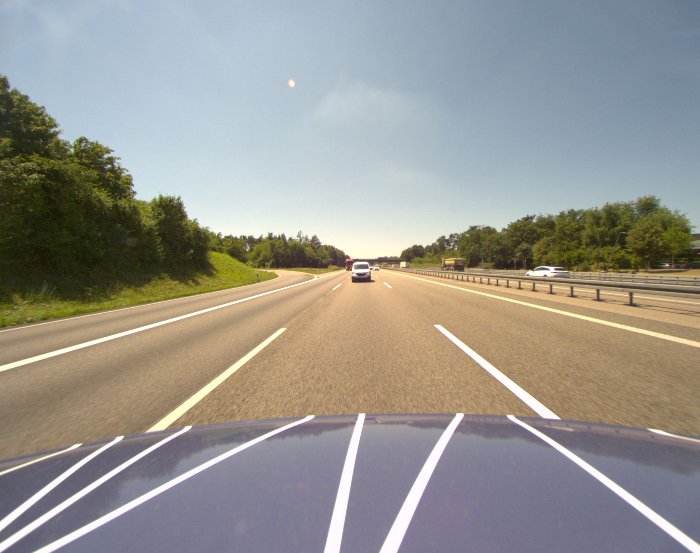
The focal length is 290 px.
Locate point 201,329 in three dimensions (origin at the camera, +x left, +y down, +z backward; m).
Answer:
(4.02, 1.43, -8.15)

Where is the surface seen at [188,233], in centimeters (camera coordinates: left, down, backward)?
(1536, -417, -2843)

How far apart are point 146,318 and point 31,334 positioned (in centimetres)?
259

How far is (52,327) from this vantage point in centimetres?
930

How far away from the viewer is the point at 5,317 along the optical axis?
34.4ft

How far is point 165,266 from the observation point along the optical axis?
23826 millimetres

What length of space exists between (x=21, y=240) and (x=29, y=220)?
1.05 meters

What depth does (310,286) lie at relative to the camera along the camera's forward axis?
2366cm

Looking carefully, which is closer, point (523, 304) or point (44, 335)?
point (44, 335)

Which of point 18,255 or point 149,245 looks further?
point 149,245

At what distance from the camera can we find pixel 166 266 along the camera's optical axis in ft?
78.2

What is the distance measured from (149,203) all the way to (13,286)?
17.1 meters

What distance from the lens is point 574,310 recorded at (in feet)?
30.1

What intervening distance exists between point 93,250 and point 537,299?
77.5ft

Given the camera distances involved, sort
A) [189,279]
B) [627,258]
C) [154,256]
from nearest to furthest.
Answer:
[154,256] → [189,279] → [627,258]

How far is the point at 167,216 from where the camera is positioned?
80.9 feet

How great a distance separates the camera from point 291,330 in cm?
777

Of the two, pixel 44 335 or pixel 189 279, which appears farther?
pixel 189 279

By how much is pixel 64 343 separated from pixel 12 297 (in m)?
8.36

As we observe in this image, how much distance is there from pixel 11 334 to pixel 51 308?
4.76m

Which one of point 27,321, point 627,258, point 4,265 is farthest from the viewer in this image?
point 627,258

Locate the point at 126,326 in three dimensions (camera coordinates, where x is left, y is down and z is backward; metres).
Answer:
(6.57, 1.46, -8.91)

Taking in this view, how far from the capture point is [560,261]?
6171cm
